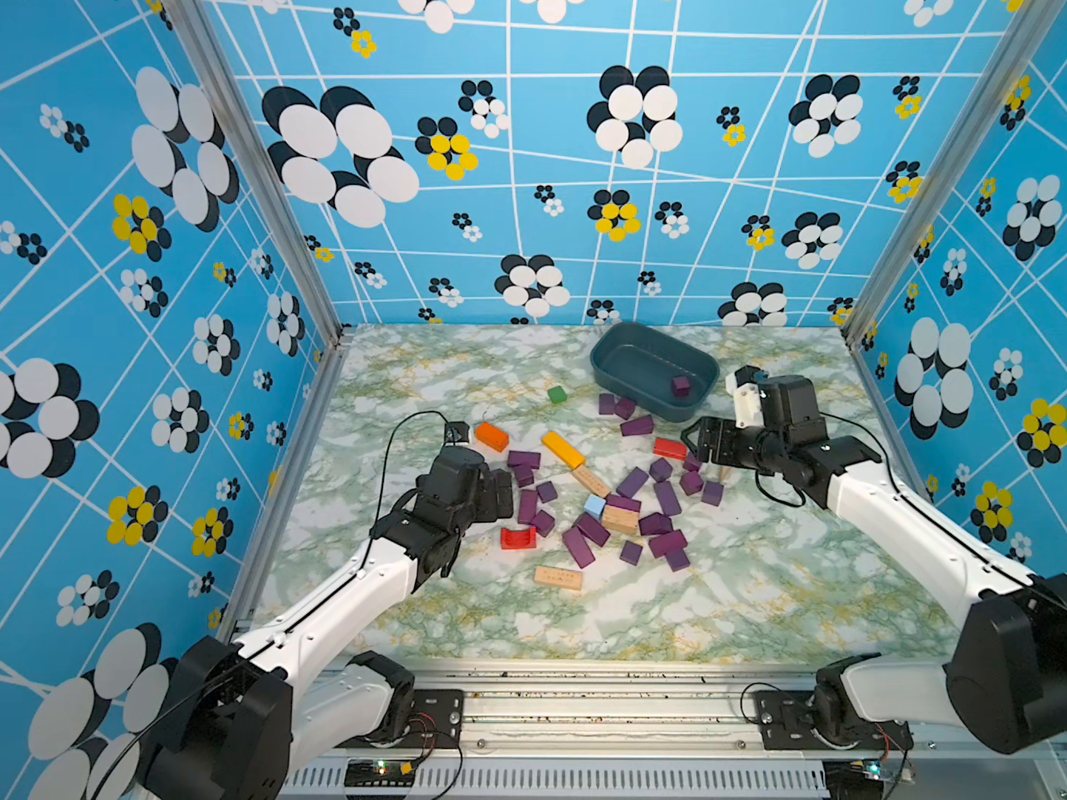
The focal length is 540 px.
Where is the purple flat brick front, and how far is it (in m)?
(659, 544), 0.917 m
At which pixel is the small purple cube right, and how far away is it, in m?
(676, 559), 0.894 m
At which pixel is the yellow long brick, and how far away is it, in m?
(563, 449), 1.030 m
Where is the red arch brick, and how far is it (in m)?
(509, 540), 0.898 m
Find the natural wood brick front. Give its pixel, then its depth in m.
(550, 575), 0.871 m
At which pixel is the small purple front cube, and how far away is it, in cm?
(630, 554), 89.9 cm
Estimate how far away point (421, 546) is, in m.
0.592
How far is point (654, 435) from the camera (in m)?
1.054
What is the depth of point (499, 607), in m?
0.854
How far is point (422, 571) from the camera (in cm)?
60.8
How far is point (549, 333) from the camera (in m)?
1.232
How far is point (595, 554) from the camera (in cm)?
90.7
